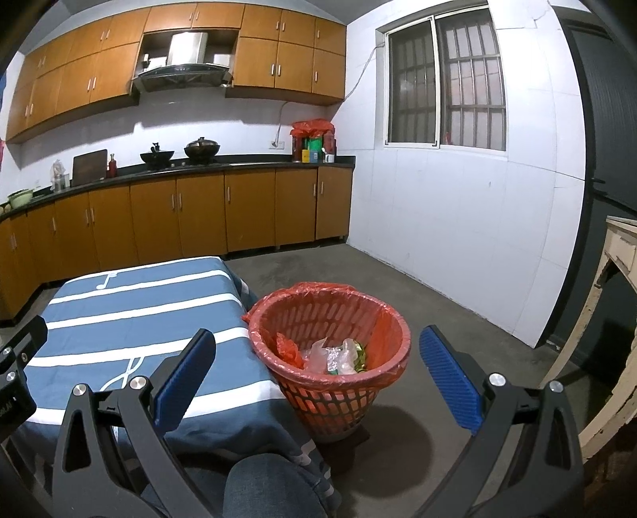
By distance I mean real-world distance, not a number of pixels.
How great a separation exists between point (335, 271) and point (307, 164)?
3.063 feet

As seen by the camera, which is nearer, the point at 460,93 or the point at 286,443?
the point at 286,443

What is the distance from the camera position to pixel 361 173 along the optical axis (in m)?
2.113

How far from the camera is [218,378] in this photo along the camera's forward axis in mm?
285

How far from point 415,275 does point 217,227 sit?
5.098ft

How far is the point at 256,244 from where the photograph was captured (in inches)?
79.25

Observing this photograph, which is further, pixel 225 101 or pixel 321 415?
pixel 225 101

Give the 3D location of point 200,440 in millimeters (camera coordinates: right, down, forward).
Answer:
(-143, 219, 212)

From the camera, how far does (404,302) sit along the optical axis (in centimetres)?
144.3

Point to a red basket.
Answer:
(331, 359)

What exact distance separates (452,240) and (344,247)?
1.138 m

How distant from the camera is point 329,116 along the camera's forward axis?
7.782ft

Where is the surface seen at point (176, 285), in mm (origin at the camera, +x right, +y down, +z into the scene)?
(-338, 63, 515)

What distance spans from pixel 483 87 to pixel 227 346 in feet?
6.519

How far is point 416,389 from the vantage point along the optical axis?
805 mm

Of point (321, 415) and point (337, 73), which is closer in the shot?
point (321, 415)

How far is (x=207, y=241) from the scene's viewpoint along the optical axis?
1796 mm

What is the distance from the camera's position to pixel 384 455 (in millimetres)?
554
